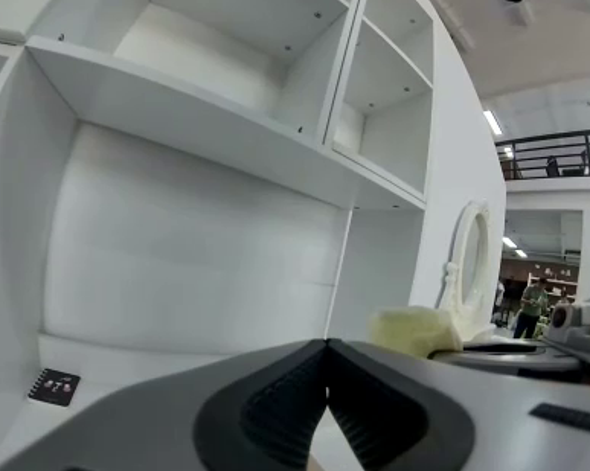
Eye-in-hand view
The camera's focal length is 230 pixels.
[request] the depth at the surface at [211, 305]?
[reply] 51.0 cm
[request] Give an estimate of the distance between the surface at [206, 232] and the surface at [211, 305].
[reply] 16.7 cm
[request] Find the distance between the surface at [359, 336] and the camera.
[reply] 54.5 cm
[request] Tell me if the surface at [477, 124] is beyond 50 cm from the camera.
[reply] yes
